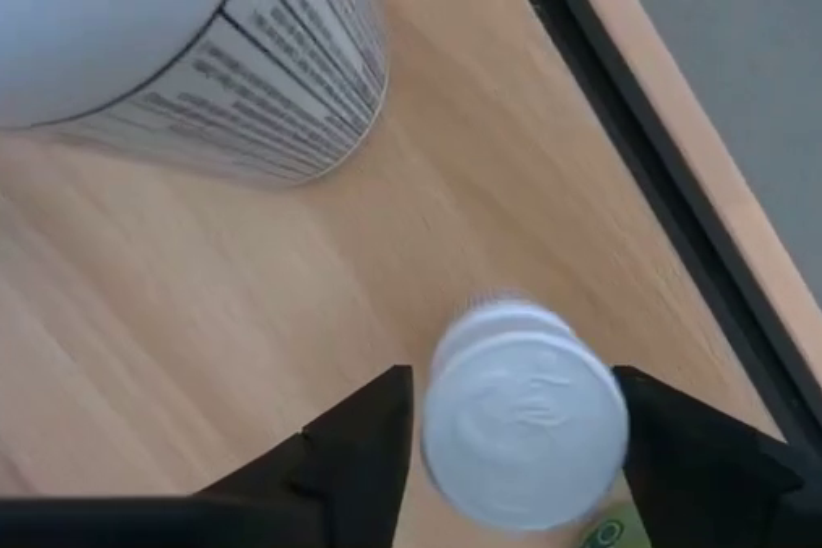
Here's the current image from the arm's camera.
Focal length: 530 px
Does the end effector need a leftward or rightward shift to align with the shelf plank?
left
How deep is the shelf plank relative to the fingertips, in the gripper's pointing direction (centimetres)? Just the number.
4.4
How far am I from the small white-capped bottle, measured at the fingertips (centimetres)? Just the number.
2.2
